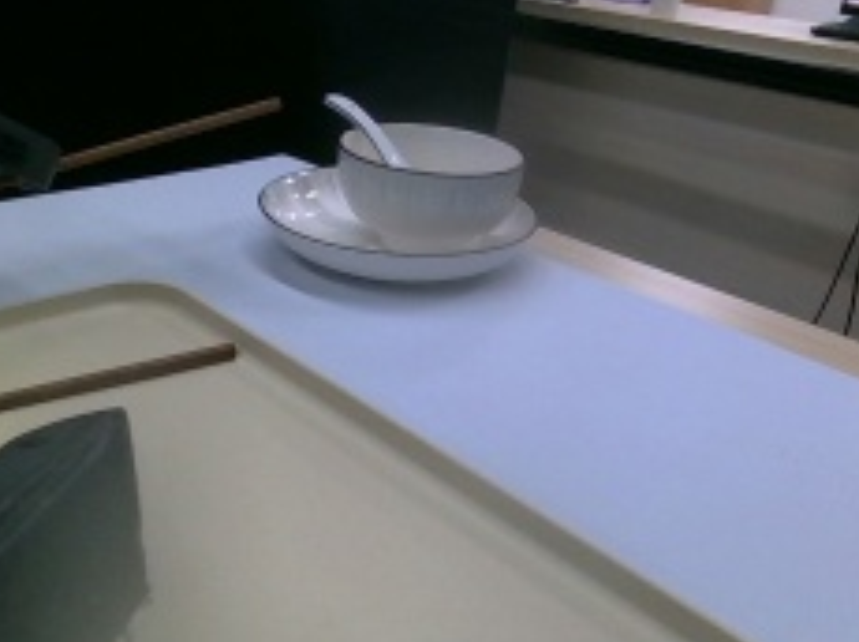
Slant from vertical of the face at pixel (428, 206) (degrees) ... 5 degrees
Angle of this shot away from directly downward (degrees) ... 63 degrees
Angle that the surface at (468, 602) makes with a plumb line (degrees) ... 89 degrees
